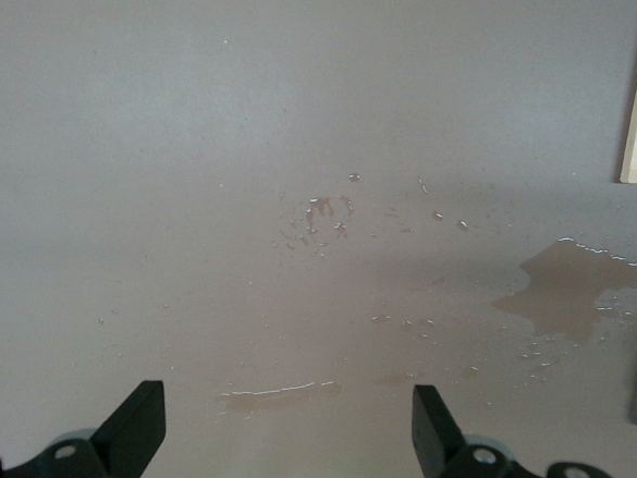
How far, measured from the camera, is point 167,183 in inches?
22.10

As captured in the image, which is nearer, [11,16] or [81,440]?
[81,440]

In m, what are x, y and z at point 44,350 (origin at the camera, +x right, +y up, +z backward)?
(-0.416, -0.168, -0.628)

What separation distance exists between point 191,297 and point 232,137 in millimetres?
231

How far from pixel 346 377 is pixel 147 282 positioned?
0.317 m

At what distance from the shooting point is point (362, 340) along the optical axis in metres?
0.597

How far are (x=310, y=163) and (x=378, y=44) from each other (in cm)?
16.4

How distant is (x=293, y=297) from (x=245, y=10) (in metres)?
0.369

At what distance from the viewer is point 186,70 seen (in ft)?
1.732

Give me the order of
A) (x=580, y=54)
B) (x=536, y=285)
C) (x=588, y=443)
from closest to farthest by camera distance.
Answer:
(x=580, y=54)
(x=536, y=285)
(x=588, y=443)

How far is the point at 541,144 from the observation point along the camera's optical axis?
1.723 feet

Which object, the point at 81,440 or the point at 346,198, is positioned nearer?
the point at 81,440

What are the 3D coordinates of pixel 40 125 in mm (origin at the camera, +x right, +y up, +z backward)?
(-367, 149, -553)

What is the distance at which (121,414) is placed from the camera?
0.126 meters

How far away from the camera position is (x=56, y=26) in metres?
0.525

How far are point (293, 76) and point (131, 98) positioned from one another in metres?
0.210

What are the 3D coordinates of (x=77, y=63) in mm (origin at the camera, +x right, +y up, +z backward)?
(-305, 222, -533)

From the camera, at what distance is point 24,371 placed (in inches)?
25.11

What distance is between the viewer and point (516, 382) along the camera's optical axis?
0.598 meters

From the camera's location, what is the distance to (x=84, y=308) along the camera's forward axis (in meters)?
0.609

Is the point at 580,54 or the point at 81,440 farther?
the point at 580,54

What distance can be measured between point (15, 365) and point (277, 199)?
48.5 cm

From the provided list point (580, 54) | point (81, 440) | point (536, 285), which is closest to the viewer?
point (81, 440)
